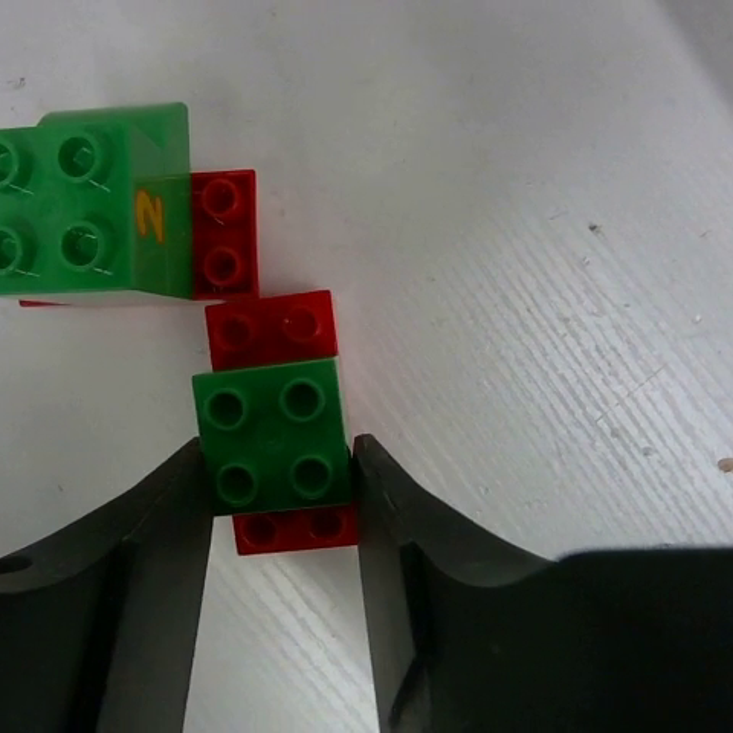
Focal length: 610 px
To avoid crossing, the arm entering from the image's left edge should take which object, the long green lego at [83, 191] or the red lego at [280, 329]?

the long green lego

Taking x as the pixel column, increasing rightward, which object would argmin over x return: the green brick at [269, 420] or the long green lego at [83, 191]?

the long green lego

